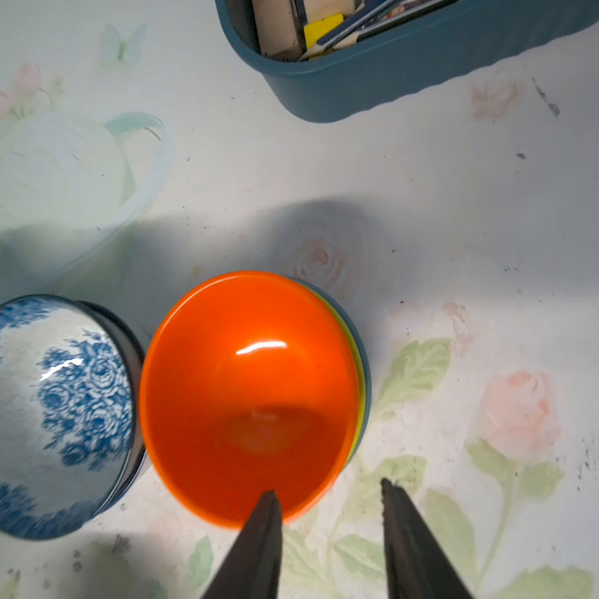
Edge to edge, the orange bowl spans 10.8 cm.
